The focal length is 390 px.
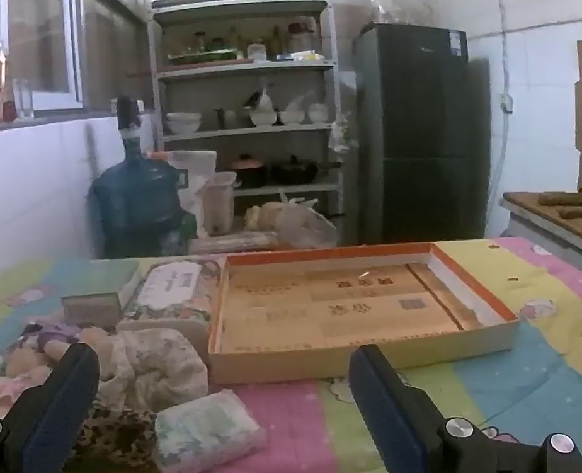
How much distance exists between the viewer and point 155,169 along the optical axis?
1117 mm

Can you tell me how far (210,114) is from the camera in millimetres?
2157

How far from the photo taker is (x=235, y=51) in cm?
195.4

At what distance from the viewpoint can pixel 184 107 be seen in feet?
7.295

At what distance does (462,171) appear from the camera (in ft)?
6.883

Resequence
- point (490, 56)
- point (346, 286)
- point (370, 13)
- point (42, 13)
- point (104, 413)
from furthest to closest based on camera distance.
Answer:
point (370, 13), point (490, 56), point (42, 13), point (346, 286), point (104, 413)

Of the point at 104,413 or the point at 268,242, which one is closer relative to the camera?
the point at 104,413

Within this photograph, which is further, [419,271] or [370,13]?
[370,13]

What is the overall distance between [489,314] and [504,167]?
6.434 feet

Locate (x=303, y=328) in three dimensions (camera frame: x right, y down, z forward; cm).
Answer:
(1.4, 9.7, 40.5)

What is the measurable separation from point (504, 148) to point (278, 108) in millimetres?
1379

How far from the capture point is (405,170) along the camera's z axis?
6.709 feet

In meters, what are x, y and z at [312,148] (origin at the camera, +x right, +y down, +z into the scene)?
(0.139, -0.543, 2.369)

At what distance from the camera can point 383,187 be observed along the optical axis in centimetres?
207.0

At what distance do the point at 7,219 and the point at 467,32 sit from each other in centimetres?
256.5

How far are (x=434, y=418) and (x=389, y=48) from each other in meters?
2.069

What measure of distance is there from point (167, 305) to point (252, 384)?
106mm

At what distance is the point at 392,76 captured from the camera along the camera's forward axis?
187.3cm

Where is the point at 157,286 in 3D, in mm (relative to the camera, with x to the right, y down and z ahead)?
(-135, 51, 375)

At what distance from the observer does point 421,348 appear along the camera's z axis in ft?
1.059

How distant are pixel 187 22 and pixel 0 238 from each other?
6.494 ft

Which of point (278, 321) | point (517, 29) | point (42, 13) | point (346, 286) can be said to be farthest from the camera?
point (517, 29)

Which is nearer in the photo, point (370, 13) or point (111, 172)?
point (111, 172)
